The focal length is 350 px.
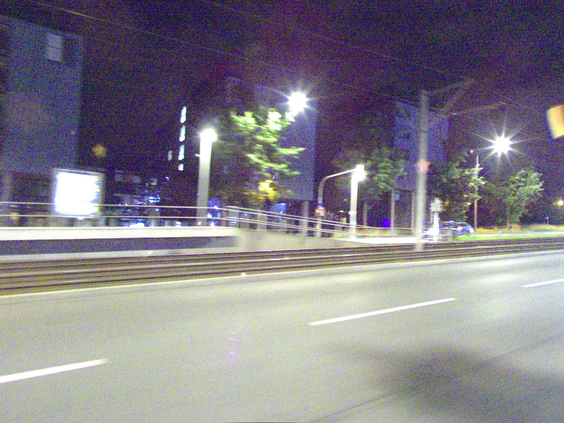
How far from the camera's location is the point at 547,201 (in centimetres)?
7993

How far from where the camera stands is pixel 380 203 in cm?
6104

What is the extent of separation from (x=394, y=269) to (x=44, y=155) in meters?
36.4

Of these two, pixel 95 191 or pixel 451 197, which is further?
pixel 451 197

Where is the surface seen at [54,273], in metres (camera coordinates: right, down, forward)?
(-5.34, 1.40, 7.91)

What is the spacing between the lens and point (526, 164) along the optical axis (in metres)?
53.9

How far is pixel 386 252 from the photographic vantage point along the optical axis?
14.1m

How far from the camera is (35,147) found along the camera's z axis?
3304cm

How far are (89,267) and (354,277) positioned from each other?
23.4 ft

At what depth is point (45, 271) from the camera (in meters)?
7.78

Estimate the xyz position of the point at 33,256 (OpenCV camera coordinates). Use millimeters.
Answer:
(-8613, 1501, 11613)

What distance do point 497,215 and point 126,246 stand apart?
7170 centimetres

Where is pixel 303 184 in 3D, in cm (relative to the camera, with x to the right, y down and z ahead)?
(302, -363, 4949)

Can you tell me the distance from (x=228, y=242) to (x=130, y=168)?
42219 mm

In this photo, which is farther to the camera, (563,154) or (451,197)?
(451,197)

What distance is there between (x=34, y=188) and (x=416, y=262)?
42304 mm

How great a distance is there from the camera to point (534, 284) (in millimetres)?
7888

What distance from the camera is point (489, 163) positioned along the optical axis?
56265 mm

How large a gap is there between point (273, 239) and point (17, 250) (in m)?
10.2

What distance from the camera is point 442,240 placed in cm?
2220

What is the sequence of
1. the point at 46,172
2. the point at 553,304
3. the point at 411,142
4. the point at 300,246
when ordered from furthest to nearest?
the point at 411,142, the point at 46,172, the point at 300,246, the point at 553,304

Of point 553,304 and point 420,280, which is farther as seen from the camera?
point 420,280

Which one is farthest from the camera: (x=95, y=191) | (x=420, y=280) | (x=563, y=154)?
(x=563, y=154)
